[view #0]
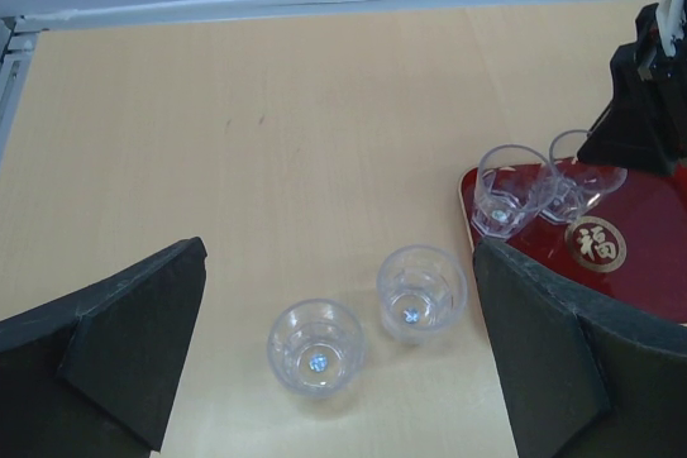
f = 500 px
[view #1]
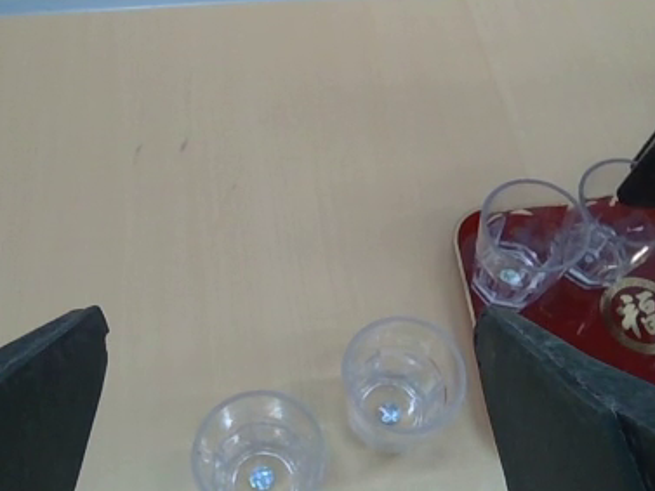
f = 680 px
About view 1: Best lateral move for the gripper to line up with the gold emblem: right.
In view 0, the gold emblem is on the right.
